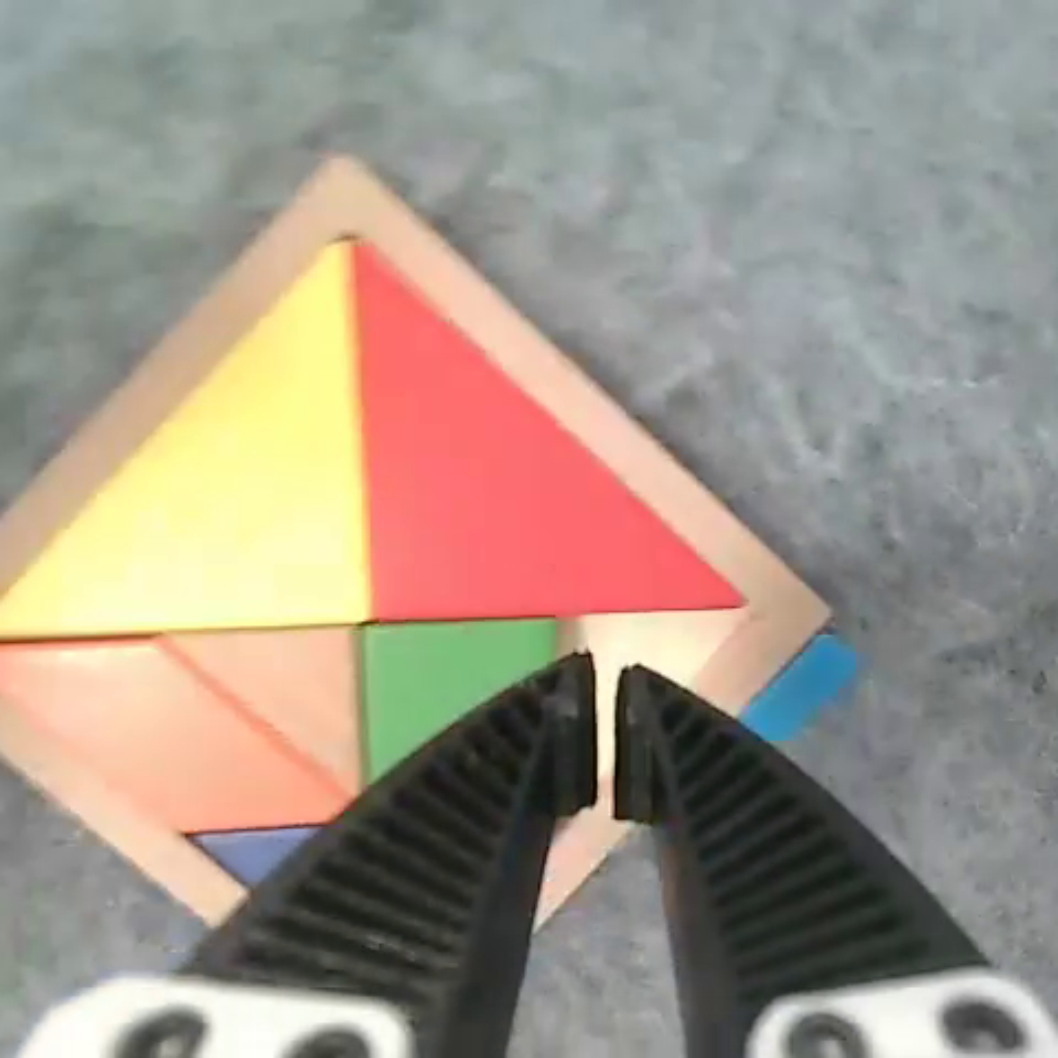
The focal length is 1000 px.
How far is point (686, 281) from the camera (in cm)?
19.3
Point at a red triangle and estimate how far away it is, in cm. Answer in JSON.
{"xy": [497, 519], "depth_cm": 18.2}
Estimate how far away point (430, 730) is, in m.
0.182
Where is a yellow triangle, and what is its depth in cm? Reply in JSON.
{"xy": [228, 527], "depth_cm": 17.8}
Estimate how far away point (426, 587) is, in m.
0.181
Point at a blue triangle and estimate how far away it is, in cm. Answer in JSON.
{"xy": [825, 666], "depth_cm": 19.2}
